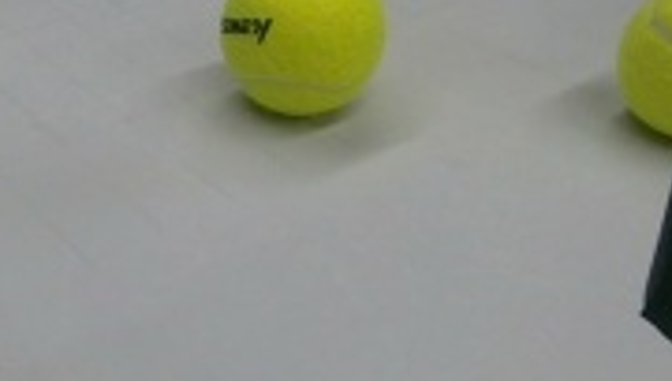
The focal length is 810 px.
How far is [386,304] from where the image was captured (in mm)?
257

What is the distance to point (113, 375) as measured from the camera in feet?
0.72

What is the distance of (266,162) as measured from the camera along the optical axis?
1.031 ft

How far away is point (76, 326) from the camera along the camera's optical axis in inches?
9.11

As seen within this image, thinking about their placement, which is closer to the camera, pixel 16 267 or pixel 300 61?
pixel 16 267

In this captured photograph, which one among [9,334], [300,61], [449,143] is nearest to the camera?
[9,334]

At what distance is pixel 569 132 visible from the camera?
35.9cm

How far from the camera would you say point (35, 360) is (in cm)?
22.0

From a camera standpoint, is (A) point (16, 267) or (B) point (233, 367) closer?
(B) point (233, 367)

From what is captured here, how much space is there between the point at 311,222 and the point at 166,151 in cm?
6.9

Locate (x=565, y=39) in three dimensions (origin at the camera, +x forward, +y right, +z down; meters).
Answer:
(0.438, 0.115, -0.077)

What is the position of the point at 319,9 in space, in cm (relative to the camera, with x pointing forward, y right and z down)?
(30.6, -0.7, -6.7)

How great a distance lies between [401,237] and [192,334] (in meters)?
0.09

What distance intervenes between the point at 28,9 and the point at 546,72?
0.26 meters

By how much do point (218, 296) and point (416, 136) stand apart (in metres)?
0.13

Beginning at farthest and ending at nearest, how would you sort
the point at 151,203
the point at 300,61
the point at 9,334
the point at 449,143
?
the point at 449,143
the point at 300,61
the point at 151,203
the point at 9,334

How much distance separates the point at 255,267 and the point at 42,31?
0.20 meters

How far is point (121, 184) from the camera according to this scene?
0.29m

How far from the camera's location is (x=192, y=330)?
0.24m

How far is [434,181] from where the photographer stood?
31.7 centimetres

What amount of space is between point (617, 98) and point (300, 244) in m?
0.19

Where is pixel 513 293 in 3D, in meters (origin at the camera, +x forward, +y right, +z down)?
(0.269, 0.055, 0.033)

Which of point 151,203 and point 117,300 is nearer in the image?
point 117,300
